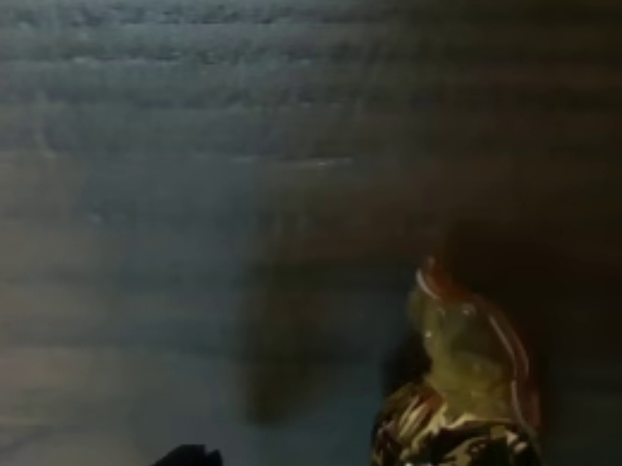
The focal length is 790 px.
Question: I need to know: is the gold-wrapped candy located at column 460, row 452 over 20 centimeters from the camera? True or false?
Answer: False.

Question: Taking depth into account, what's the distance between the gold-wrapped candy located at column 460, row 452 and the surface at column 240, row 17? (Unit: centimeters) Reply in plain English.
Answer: Measured point to point, the gold-wrapped candy located at column 460, row 452 and the surface at column 240, row 17 are 5.5 centimeters apart.

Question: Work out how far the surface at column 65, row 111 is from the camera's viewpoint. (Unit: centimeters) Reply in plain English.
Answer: The z-distance from the camera to the surface at column 65, row 111 is 9.7 centimeters.

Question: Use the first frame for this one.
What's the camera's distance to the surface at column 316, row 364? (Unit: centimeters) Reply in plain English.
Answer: From the look of it, the surface at column 316, row 364 is 10.5 centimeters from the camera.

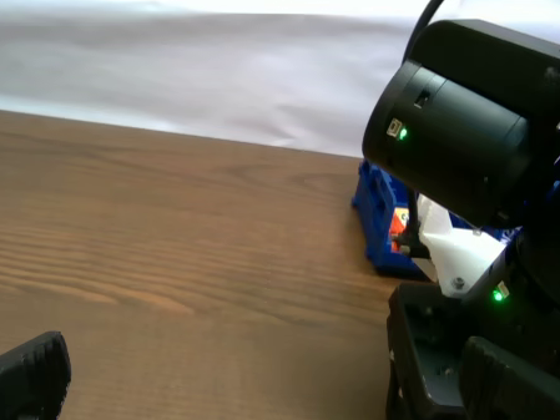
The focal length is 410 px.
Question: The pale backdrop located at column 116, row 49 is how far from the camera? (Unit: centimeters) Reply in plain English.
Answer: From the look of it, the pale backdrop located at column 116, row 49 is 54.2 centimeters from the camera.

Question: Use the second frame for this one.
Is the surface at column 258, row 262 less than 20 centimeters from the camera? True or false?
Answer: False.

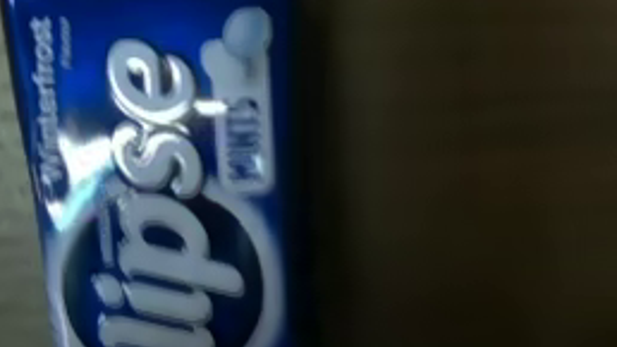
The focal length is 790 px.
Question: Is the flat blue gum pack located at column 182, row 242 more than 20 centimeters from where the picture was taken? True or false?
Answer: False.

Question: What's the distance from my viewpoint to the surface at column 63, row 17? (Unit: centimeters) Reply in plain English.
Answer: The estimated depth of the surface at column 63, row 17 from the camera is 10.3 centimeters.

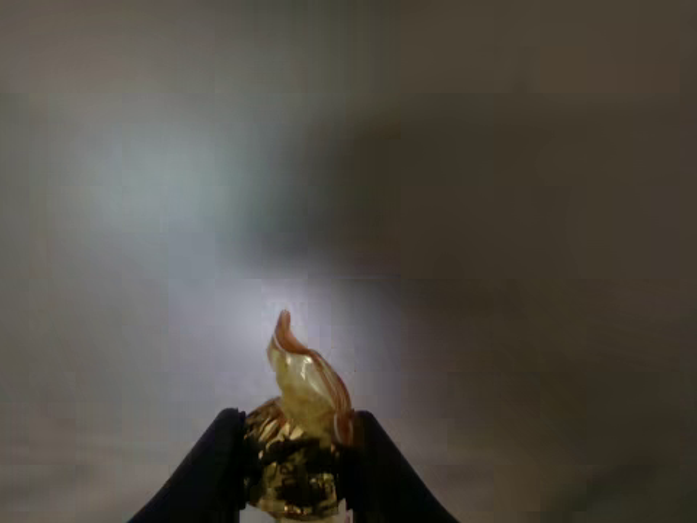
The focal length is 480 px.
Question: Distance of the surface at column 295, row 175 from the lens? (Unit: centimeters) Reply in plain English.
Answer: From the lens, the surface at column 295, row 175 is about 20.2 centimeters away.

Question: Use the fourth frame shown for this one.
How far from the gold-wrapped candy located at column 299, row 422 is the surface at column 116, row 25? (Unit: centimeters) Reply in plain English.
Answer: The vector from the surface at column 116, row 25 to the gold-wrapped candy located at column 299, row 422 has a length of 17.9 centimeters.

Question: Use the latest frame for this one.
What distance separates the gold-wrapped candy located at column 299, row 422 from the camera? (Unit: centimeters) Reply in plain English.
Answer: Looking through the camera, the gold-wrapped candy located at column 299, row 422 is about 8.5 centimeters away.

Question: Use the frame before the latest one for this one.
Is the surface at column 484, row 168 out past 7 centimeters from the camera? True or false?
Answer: True.

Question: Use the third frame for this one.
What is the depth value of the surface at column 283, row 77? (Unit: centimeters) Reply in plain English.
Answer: In camera coordinates, the surface at column 283, row 77 has a depth of 10.2 centimeters.

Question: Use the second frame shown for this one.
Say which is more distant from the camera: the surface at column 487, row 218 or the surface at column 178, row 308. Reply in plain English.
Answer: Of the surface at column 487, row 218 and the surface at column 178, row 308, the one sitting further away is the surface at column 178, row 308.

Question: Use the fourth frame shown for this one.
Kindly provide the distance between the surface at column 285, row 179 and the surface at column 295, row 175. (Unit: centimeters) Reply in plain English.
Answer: The straight-line distance between the surface at column 285, row 179 and the surface at column 295, row 175 is 0.5 centimeters.

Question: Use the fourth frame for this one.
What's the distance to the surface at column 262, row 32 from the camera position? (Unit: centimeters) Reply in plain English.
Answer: The surface at column 262, row 32 lies at roughly 18.9 centimeters from the camera.

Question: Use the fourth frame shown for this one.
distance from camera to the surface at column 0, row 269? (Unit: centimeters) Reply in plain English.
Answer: The camera's distance to the surface at column 0, row 269 comes out to 19.7 centimeters.

